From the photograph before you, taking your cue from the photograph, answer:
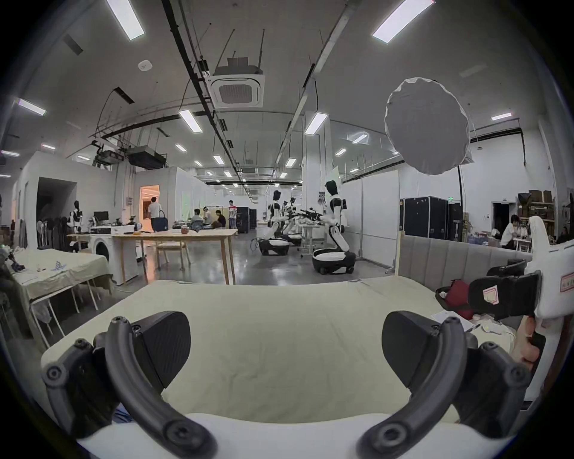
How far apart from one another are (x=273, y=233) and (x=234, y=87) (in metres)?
3.24

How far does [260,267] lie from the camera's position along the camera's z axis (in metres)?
3.10

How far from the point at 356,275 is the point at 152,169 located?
8.22 metres

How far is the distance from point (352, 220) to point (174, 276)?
375.2cm

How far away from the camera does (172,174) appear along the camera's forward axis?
5699 millimetres

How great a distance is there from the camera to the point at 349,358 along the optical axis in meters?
0.45

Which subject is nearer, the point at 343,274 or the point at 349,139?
the point at 343,274

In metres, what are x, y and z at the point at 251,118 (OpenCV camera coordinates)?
(-1.452, -4.559, 5.845)

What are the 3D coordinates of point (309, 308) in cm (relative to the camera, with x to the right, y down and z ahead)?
(11.6, 41.5, 83.2)

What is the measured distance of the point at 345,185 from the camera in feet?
12.90

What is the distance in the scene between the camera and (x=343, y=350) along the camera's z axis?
49.4cm

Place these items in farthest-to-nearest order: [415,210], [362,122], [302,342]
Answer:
[362,122], [415,210], [302,342]

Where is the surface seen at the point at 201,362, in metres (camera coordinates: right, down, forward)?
(-0.287, 0.444, 0.407)

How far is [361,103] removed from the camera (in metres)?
4.37

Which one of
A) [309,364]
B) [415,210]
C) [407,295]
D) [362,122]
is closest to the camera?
[309,364]

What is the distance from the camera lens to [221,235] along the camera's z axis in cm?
176.5

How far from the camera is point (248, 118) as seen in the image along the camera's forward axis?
5.88 m

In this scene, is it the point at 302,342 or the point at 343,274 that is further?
the point at 343,274

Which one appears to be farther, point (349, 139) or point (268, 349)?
point (349, 139)

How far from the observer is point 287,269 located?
2995mm

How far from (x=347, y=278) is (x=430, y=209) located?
9.205 feet

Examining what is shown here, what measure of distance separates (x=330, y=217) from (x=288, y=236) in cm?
237.3

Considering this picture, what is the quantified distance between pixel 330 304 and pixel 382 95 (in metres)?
6.04
